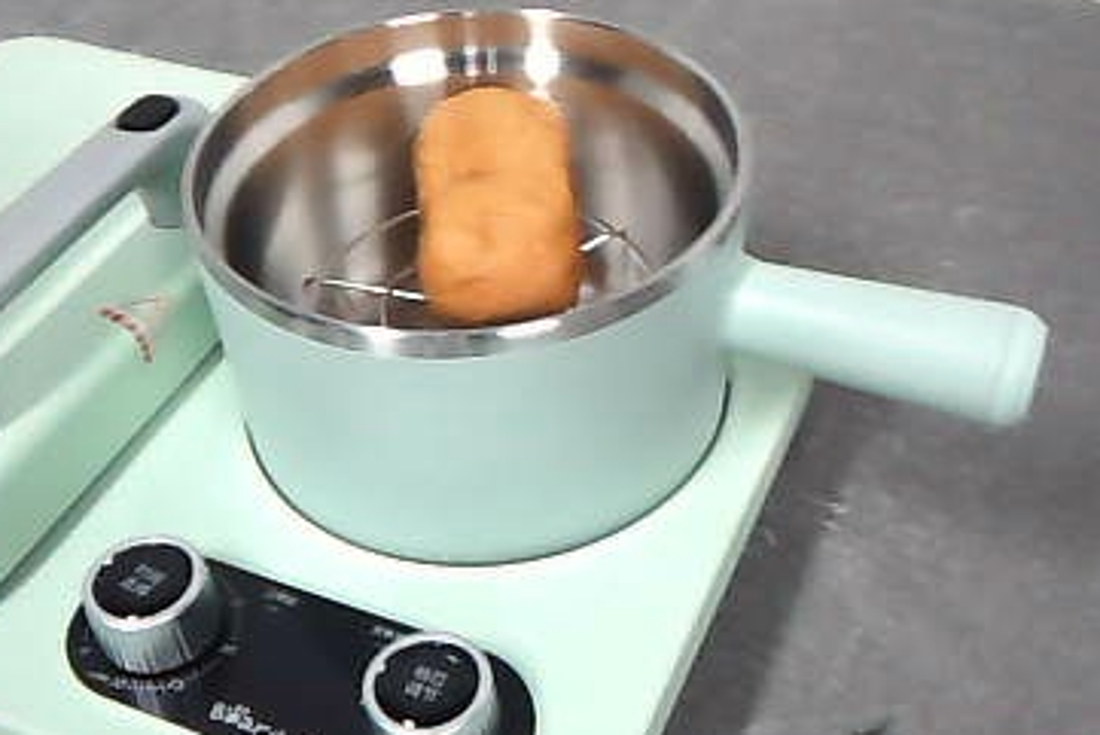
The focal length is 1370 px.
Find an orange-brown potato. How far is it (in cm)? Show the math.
Position in the image: (501, 260)
Edge pixels: (423, 206), (575, 202)
Size in pixels = √((575 − 423)² + (206 − 202)²) = 152 px
Actual size ≈ 4.2 cm
Depth = focal length × actual size / size in pixels = 1370 × 4.2 / 152 = 37.9 cm
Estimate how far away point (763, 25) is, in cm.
69.3
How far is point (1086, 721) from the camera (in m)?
0.407
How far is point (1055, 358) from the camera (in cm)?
51.4
